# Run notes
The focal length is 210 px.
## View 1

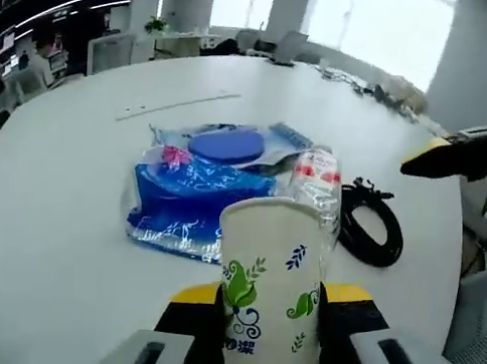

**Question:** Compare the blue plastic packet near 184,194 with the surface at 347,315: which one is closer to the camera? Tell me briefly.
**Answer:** Going with the surface at 347,315.

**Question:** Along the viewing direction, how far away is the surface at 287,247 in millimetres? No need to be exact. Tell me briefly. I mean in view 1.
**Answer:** Maybe 87 millimetres.

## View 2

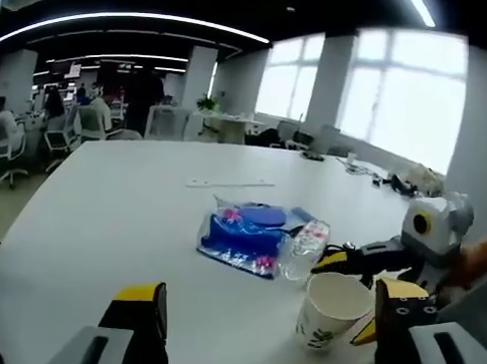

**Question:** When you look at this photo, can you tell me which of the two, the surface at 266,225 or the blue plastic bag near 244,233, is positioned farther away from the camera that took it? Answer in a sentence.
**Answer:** That's the surface at 266,225.

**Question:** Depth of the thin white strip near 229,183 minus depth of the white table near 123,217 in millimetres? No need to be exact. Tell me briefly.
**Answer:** 266 millimetres farther.

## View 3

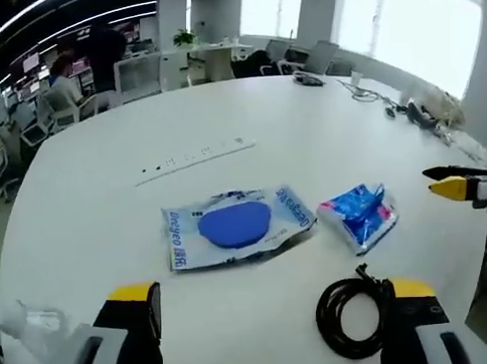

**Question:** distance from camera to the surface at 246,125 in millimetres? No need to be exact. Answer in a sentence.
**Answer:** It's 571 millimetres away.

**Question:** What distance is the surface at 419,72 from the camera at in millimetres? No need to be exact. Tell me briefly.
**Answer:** Roughly 1374 millimetres from the viewpoint.

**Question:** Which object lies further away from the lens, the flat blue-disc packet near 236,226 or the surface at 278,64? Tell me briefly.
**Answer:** Looks like the surface at 278,64.

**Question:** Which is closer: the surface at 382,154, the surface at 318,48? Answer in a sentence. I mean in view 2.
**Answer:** The surface at 382,154 is closer to the camera.

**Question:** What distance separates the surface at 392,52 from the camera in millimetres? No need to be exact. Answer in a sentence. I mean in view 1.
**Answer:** It's about 1533 millimetres away.

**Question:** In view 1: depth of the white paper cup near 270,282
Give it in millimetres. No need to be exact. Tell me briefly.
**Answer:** About 82 millimetres.

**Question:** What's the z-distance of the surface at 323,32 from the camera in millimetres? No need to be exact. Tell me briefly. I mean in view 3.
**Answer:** Close to 2136 millimetres.

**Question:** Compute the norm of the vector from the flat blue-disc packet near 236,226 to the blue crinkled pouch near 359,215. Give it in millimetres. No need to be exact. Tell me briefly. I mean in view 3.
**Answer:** Roughly 189 millimetres in a straight line.

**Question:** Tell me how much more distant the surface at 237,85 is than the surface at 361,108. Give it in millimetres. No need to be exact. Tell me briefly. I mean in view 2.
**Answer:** 2929 millimetres, approximately.

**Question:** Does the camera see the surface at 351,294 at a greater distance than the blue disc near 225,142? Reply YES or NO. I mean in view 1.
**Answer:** NO

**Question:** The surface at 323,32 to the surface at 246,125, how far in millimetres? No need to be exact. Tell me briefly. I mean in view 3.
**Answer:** Approximately 2597 millimetres.

